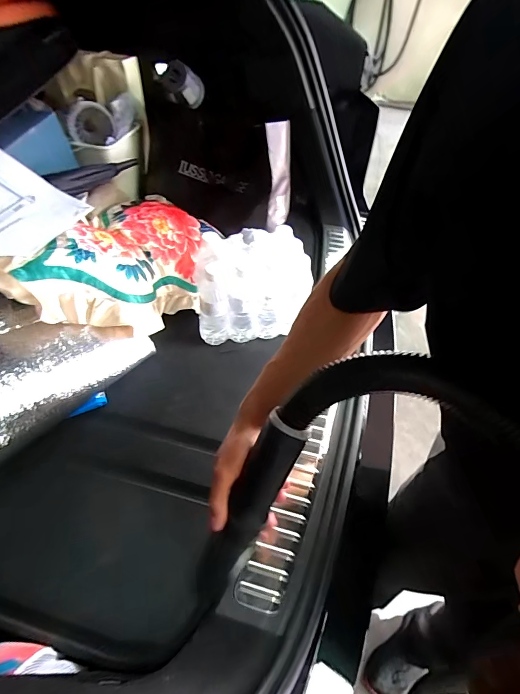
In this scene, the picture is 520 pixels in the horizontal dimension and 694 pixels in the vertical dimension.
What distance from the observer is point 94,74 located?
926 millimetres

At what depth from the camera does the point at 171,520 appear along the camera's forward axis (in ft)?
1.766

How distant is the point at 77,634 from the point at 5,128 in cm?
97.7

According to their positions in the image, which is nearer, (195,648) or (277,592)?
(195,648)

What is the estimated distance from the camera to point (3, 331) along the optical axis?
58.9cm

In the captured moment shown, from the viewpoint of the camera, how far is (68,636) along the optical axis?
442 millimetres

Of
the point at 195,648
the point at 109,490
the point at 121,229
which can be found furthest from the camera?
the point at 121,229

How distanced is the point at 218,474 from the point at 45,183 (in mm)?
690

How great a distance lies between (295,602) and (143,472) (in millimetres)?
292

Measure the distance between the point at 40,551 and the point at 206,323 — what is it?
0.446m

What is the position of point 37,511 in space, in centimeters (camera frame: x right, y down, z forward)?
(-32.1, 23.8, 52.1)

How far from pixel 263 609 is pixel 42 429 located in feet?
1.361

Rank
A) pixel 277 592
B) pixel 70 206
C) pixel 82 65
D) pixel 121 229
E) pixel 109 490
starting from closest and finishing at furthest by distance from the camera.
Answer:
pixel 277 592 < pixel 109 490 < pixel 70 206 < pixel 121 229 < pixel 82 65

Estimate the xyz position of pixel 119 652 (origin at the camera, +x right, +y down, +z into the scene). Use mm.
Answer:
(-168, 367, 432)

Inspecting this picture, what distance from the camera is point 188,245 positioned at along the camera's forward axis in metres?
0.829

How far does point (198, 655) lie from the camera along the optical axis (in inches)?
15.74

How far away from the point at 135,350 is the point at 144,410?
131 mm

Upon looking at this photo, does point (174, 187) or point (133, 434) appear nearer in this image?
point (133, 434)

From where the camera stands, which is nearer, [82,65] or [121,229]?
[121,229]

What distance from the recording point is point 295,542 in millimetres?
509

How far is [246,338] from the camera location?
2.559 feet

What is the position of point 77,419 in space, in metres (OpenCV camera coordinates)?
(-0.319, 0.126, 0.630)

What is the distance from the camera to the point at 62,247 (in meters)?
0.647
